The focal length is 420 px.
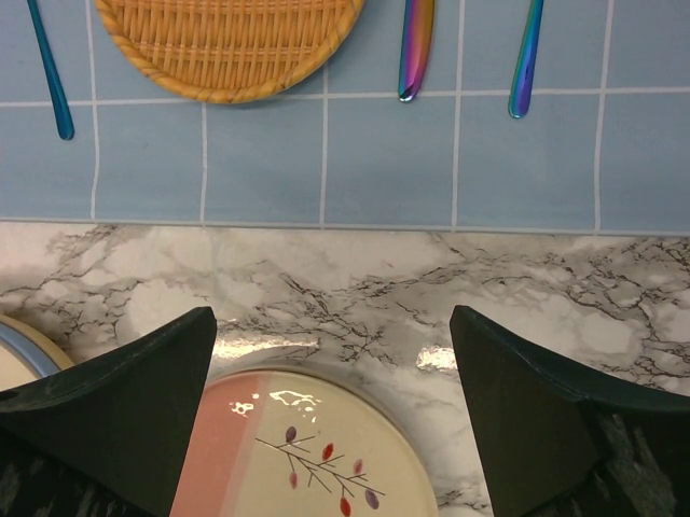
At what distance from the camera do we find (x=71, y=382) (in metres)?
0.083

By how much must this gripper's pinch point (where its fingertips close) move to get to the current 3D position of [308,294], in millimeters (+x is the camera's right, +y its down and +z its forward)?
(-20, 3, 139)

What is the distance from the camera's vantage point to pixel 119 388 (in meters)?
0.088

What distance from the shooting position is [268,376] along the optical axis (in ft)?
0.913

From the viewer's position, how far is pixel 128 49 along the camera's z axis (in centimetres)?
25.8

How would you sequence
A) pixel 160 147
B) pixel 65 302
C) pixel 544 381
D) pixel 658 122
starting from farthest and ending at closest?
pixel 65 302 → pixel 160 147 → pixel 658 122 → pixel 544 381

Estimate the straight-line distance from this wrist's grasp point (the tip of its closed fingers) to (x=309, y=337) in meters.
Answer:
0.148

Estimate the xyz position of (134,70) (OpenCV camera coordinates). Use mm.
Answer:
(-145, -129, 284)

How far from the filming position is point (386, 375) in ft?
0.943

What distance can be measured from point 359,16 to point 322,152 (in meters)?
0.085

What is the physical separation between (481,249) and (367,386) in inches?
4.70

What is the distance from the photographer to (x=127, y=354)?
10.0 cm

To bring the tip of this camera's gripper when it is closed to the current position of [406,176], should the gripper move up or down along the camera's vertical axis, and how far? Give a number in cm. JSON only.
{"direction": "up", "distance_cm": 7.3}

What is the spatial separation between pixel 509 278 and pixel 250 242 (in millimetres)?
171

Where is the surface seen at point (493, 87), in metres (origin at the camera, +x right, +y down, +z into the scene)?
(0.087, -0.104, 0.252)

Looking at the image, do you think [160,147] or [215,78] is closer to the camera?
[215,78]

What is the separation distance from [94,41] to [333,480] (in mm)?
340

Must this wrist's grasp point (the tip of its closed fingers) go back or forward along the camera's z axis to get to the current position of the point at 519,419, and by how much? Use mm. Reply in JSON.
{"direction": "back", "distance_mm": 59}

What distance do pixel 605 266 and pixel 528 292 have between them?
0.156ft

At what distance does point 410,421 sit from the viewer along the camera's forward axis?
289 millimetres

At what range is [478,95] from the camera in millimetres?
253

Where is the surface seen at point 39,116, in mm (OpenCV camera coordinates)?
(-220, -103, 299)

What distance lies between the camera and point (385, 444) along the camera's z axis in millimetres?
271

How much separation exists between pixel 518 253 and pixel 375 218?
0.301ft

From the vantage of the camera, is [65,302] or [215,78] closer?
[215,78]

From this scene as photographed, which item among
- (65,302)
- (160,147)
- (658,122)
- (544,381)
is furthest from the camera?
(65,302)
